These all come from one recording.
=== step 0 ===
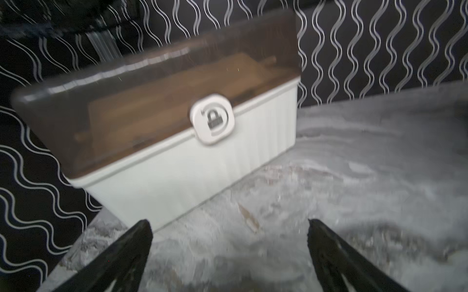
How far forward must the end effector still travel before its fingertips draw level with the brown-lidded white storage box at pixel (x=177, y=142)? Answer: 10.6cm
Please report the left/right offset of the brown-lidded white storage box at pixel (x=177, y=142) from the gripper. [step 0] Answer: left 6.2cm
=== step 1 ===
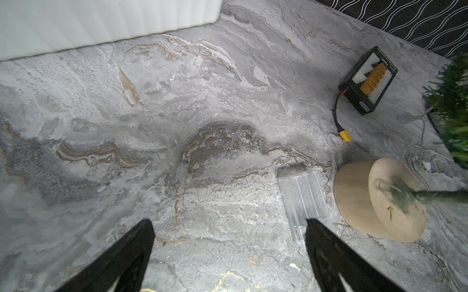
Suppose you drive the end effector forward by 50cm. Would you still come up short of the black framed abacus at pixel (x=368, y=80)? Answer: no
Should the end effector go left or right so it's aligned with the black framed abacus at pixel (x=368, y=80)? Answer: right
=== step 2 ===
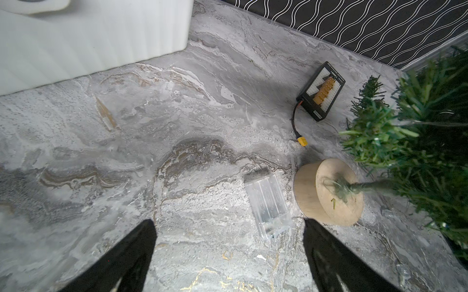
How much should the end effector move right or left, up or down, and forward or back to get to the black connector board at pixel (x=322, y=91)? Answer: right 19.4cm / up 1.4cm / forward 28.9cm
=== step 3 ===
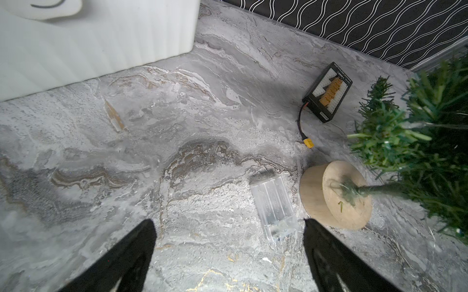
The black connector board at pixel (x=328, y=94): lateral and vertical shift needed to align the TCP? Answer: right 20.8cm / up 0.7cm
